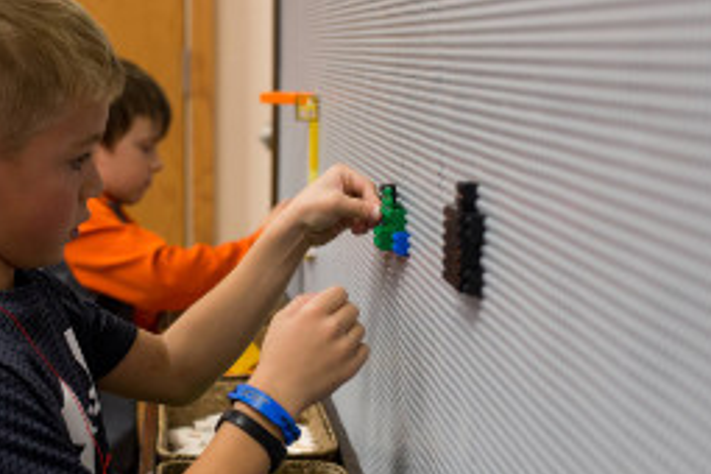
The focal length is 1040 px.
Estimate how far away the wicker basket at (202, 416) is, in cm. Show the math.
Endpoints: (156, 422), (331, 421)
Actual span ≈ 23.5 cm
Apparent span = √((331 − 156)² + (422 − 421)²) = 175 px
Distance from the camera = focal length × actual span / apparent span = 1040 × 23.5 / 175 = 139.7 cm
